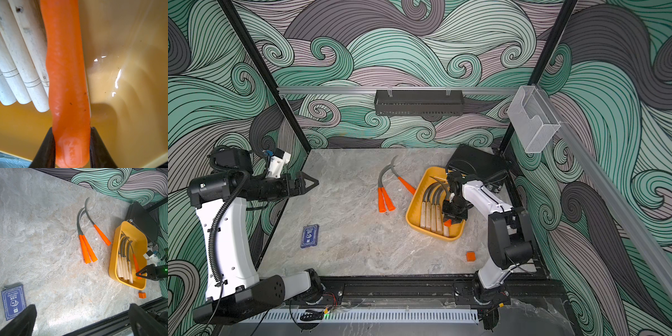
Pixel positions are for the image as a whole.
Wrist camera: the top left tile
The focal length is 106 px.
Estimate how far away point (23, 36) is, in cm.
9.9
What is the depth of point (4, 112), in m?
0.16
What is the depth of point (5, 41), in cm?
10.6
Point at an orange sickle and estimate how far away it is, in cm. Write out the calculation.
Location: (64, 61)
Edges: (48, 74), (85, 71)
Apparent size = √((85 − 48)² + (74 − 71)²) = 37 px
True size ≈ 2.6 cm
Distance = focal length × true size ÷ apparent size = 106 × 2.6 ÷ 37 = 7.4 cm
